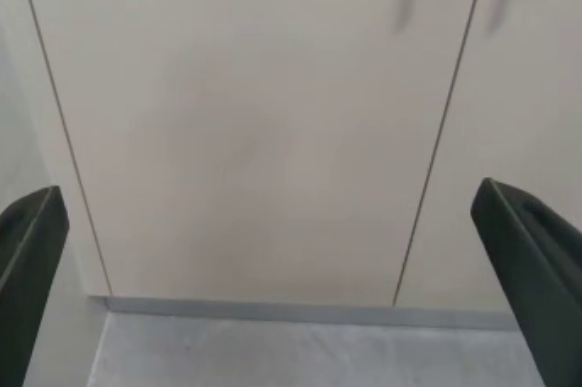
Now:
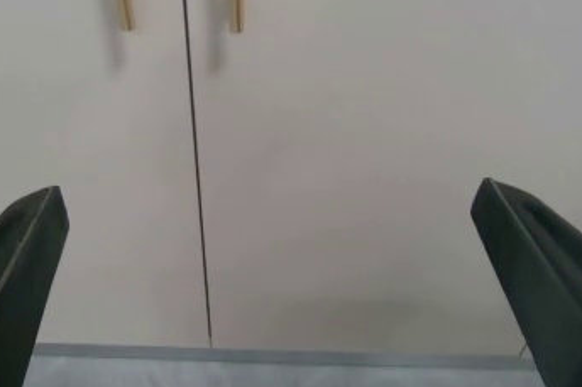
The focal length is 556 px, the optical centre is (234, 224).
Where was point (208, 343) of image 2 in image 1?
[392, 302]
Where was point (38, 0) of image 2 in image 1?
out of view
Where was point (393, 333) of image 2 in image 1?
hidden
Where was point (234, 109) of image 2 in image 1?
[496, 65]
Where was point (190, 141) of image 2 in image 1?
[446, 96]
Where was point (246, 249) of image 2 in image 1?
[460, 204]
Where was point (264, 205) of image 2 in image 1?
[492, 160]
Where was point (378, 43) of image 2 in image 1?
out of view
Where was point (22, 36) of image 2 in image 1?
out of view
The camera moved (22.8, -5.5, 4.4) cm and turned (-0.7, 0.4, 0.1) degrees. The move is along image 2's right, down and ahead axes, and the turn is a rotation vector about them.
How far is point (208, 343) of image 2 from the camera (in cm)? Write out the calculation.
Match in image 1: (392, 302)
Lens distortion: small
With the camera's turn undone = (392, 302) rotated by (0.7, -0.4, -0.1) degrees = (388, 295)
Disparity in x = 388 − 208 = 180 px
Pixels from centre = 388 − 234 = 154 px
Depth = (focal length × move right − pixels from centre × move ahead) ÷ disparity = (556 × 22.8 − 154 × 4.4) ÷ 180 = (12676.8 − 677.6) ÷ 180 = 11999.2 ÷ 180 = 66.7 cm
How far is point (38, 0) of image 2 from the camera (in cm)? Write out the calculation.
Match in image 1: out of view, so can't triangulate
Depth by eye ≈ 38.5 cm
